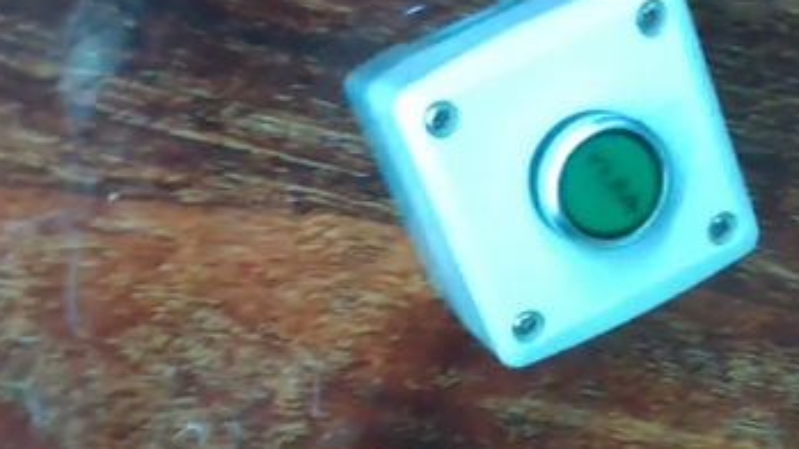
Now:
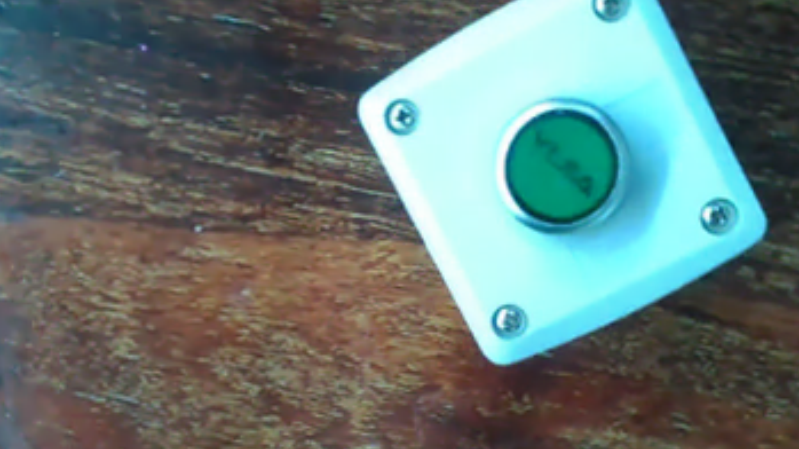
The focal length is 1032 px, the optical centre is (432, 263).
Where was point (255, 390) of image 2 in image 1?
[170, 372]
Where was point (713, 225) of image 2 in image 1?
[717, 236]
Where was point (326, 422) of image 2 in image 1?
[248, 403]
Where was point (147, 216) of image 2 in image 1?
[52, 181]
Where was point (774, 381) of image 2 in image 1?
[670, 348]
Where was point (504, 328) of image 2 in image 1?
[522, 332]
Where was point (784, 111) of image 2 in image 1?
hidden
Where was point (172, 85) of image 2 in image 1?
[89, 32]
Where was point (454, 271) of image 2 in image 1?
[479, 277]
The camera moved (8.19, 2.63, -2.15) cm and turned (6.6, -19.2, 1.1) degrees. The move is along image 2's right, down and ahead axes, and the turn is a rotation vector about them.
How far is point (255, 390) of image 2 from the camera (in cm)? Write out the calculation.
In image 1: (170, 372)
Lens distortion: small
Corrected for the turn = (170, 372) rotated by (-6.6, 19.2, -1.1) degrees = (524, 492)
Disparity in x = 524 - 255 = 269 px
Pixels from centre = 524 - 432 = 92 px
Depth = (focal length * move right - pixels from centre * move ahead) / disparity = (1032 * 8.19 - 92 * (-2.15)) / 269 = (8452.08 - (-197.8)) / 269 = 8649.88 / 269 = 32.2 cm
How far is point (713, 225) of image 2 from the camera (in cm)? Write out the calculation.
In image 1: (717, 236)
Lens distortion: small
Corrected for the turn = (717, 236) rotated by (-6.6, 19.2, -1.1) degrees = (1148, 352)
Disparity in x = 1148 - 713 = 435 px
Pixels from centre = 1148 - 432 = 716 px
Depth = (focal length * move right - pixels from centre * move ahead) / disparity = (1032 * 8.19 - 716 * (-2.15)) / 435 = (8452.08 - (-1539.4)) / 435 = 9991.48 / 435 = 23.0 cm
